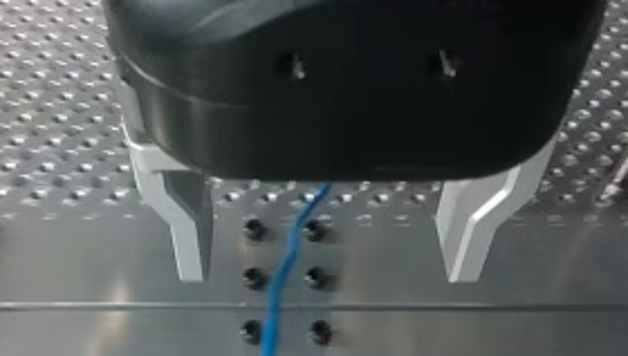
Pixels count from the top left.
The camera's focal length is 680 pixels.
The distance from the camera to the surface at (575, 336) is 314 mm.
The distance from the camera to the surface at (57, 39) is 444 mm.
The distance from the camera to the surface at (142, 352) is 288 mm.
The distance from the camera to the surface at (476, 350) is 304 mm.
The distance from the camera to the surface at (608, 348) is 311 mm.
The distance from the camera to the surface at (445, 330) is 310 mm.
